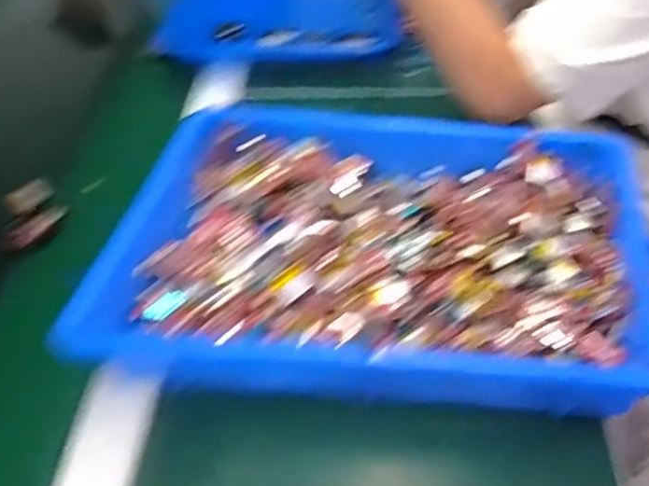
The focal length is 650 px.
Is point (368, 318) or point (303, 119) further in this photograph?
point (303, 119)

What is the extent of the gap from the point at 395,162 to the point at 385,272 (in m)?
0.123

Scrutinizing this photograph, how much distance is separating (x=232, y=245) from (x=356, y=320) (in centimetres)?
13.0

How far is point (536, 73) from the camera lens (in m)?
0.565

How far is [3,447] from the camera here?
52.1 centimetres

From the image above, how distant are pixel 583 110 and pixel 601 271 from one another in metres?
0.192

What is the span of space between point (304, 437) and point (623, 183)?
318 mm

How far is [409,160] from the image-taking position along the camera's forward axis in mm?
566

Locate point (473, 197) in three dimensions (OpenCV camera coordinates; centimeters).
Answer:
(11.8, -3.6, 50.5)

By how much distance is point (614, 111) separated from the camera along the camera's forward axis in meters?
0.710

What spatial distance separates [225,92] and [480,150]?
0.995 ft

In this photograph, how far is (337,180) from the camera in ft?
1.841

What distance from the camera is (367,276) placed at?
491 millimetres

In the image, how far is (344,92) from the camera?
0.691 metres

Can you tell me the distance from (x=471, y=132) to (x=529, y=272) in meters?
0.144

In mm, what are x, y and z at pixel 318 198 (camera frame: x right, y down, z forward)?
(-2, -37, 546)

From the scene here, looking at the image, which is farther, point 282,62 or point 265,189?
point 282,62

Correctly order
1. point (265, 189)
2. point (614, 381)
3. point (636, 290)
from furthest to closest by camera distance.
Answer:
point (265, 189) > point (636, 290) > point (614, 381)

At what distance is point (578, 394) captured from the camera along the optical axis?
38.8cm

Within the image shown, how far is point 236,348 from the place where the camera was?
16.82 inches

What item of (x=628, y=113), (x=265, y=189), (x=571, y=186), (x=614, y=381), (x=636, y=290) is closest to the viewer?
(x=614, y=381)

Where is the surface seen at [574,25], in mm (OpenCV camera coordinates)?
(237, -209, 580)

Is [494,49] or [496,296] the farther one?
[494,49]
